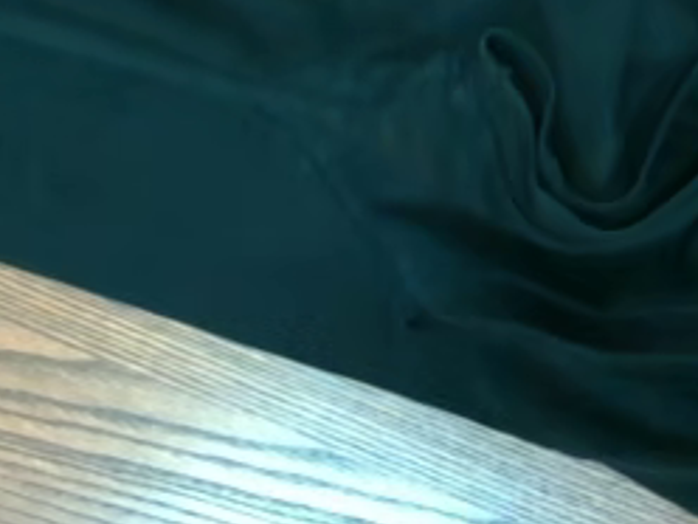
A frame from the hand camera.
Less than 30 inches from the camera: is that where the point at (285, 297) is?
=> yes
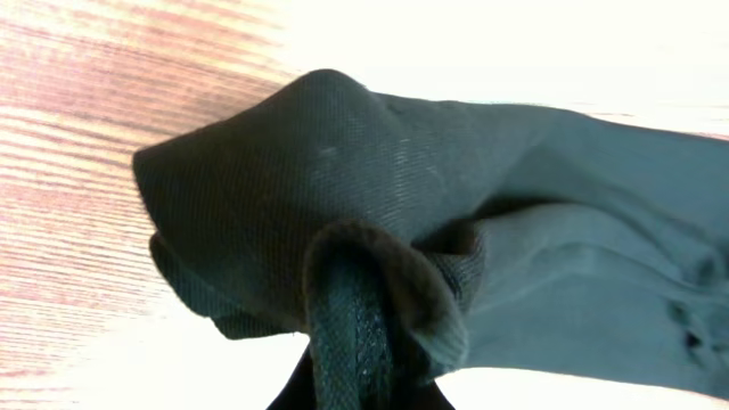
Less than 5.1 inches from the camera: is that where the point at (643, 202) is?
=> no
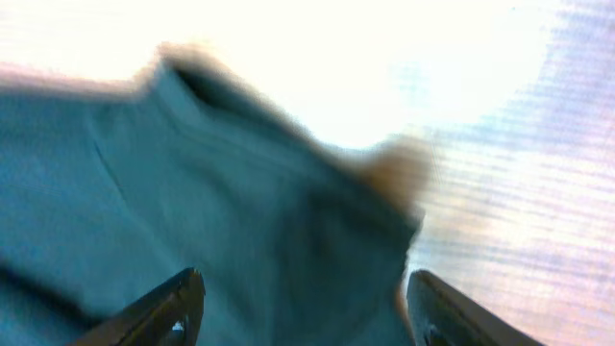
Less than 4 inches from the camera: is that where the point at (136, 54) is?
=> no
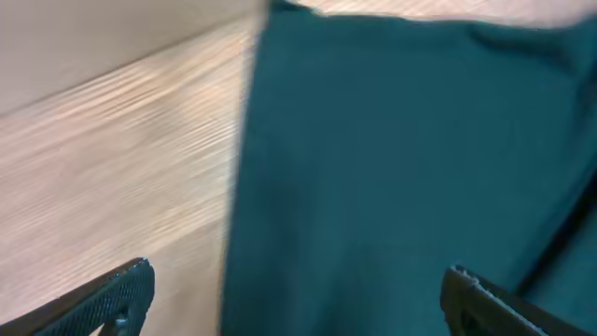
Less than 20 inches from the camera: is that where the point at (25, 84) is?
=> yes
